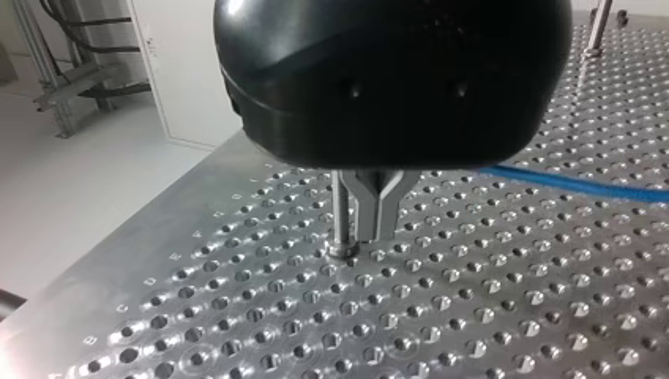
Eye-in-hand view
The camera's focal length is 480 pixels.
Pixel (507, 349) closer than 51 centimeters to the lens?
Yes
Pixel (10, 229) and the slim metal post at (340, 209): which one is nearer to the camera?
The slim metal post at (340, 209)
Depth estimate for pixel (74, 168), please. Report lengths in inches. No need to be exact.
Approx. 68 inches
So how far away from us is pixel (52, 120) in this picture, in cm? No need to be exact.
Approx. 203 centimeters
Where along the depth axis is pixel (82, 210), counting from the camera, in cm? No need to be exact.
Approx. 151 centimeters
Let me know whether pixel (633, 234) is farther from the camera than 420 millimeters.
No
